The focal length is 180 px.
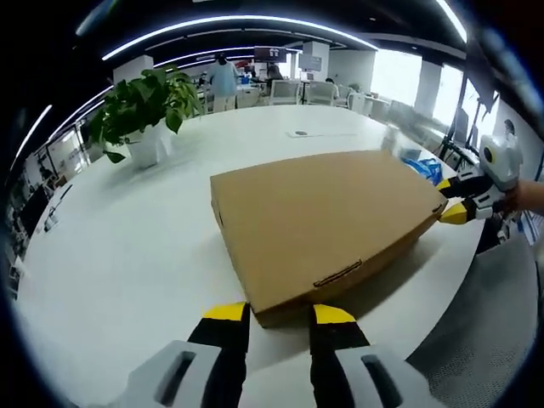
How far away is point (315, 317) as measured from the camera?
0.288 ft

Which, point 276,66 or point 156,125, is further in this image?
point 276,66

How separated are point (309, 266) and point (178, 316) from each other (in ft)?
0.545

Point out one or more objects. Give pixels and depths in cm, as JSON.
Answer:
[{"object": "round white table", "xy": [127, 246], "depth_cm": 22.1}]

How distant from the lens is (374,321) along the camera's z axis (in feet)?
0.527

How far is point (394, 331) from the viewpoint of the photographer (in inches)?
5.83

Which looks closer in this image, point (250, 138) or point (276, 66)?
point (250, 138)

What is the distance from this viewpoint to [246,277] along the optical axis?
106 mm

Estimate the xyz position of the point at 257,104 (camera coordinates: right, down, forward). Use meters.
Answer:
(-0.372, -1.941, 2.528)

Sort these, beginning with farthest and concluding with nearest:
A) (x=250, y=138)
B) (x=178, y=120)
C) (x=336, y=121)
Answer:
(x=336, y=121)
(x=250, y=138)
(x=178, y=120)

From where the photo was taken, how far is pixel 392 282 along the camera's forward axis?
7.62 inches

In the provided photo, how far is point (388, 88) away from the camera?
9.879 feet

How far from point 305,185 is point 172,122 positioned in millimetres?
374

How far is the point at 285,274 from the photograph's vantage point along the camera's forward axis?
10.7cm

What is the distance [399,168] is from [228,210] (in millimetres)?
239

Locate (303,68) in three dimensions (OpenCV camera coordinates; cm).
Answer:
(46.6, -300.7, 255.2)

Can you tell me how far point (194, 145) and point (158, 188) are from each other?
0.229 m

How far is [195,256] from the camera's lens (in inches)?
8.67
